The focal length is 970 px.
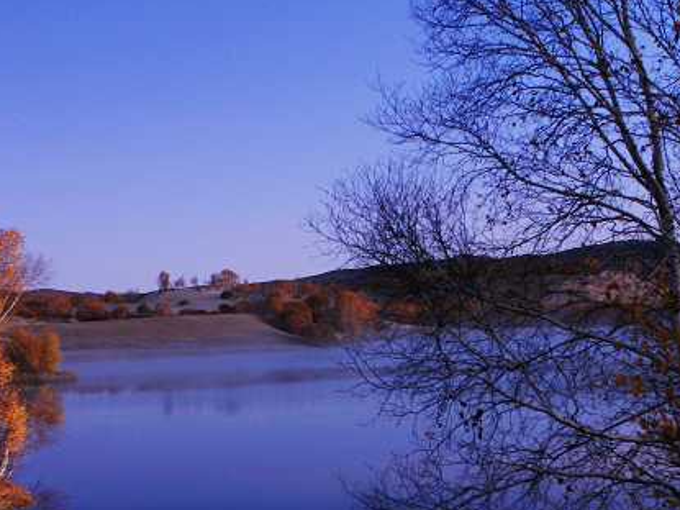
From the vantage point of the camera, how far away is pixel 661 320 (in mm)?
7965

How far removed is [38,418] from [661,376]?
36.4 metres

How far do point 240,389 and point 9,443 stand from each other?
3269 centimetres

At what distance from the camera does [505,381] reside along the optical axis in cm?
836

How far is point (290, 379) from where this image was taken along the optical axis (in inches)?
2459

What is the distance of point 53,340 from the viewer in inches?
2462

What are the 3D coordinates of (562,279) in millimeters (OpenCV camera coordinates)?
(1921, 223, 8432)

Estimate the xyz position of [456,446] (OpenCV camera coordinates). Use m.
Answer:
(1.12, 1.85, 9.29)

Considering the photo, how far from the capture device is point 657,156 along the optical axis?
330 inches

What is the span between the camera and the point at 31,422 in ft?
134

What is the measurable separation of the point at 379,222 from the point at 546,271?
151 cm

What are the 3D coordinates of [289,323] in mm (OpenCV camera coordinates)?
(-4069, 5591, 77702)

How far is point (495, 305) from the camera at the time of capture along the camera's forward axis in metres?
8.30

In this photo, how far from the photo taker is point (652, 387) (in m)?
6.81

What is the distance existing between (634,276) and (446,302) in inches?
62.9

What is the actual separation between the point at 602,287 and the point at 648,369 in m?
0.82

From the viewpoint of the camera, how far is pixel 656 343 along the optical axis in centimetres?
752
